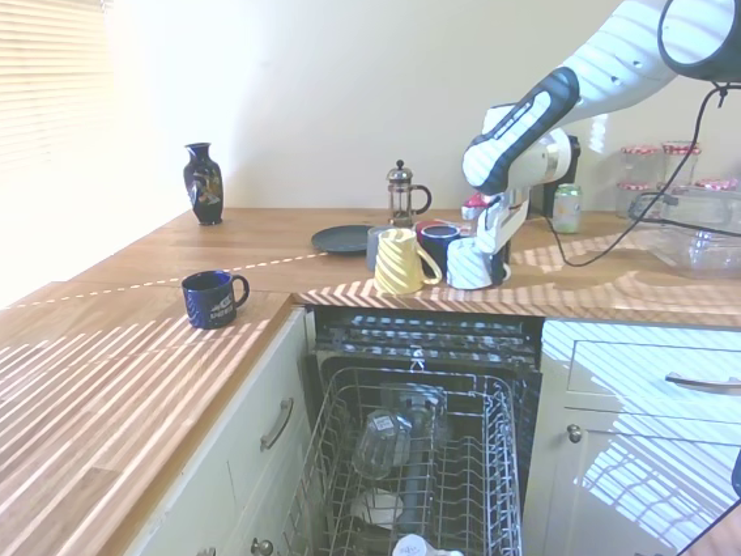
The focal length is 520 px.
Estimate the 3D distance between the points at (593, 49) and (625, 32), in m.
0.048
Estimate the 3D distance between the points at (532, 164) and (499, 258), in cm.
25.4
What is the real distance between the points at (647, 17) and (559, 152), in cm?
27.6
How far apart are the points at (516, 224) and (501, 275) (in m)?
0.106
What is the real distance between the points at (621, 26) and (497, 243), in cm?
42.1
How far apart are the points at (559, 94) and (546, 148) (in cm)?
16.5
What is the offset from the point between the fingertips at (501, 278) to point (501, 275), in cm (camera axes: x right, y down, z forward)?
-0.5, -0.5, -1.4
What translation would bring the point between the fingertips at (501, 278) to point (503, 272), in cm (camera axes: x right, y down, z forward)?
-0.2, -1.1, -2.2
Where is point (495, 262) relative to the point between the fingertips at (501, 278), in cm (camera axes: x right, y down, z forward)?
-1.9, -3.2, -2.5
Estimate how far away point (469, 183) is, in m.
0.856
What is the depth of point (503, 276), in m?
1.051
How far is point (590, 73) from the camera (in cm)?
64.6
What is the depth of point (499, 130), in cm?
77.3
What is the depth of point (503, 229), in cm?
96.8
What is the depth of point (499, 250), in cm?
102.0
